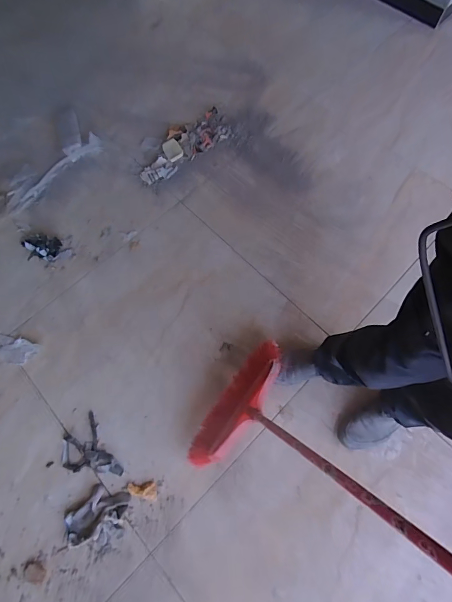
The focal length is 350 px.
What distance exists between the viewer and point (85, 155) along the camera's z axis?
1.296 m

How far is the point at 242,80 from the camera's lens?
146.8 cm

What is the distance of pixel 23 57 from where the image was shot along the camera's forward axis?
1.398 metres

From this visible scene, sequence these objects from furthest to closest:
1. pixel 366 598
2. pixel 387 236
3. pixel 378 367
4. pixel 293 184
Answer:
pixel 293 184 > pixel 387 236 > pixel 366 598 > pixel 378 367

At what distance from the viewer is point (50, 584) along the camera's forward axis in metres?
0.938

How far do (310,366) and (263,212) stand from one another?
575 mm

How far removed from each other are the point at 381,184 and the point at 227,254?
62.8cm

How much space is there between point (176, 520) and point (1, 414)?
1.872 ft

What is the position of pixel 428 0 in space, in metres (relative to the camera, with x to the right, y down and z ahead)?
(0.841, -1.249, 1.353)

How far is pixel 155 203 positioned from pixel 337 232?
0.670m

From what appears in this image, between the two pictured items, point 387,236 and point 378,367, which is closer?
point 378,367

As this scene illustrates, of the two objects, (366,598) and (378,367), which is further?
(366,598)

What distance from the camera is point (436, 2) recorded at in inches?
52.83

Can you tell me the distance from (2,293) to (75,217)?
1.143ft

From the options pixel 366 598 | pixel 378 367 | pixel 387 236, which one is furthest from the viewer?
pixel 387 236

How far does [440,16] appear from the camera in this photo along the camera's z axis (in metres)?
1.385

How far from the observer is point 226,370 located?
1121 mm

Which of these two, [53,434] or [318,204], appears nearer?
[53,434]

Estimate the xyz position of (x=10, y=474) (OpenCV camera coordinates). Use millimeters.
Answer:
(-584, 461, 1002)

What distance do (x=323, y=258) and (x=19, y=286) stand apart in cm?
102.3

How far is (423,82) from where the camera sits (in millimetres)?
1380

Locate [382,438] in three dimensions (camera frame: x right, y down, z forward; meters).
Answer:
(0.434, 0.372, 1.027)

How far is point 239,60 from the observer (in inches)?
58.14
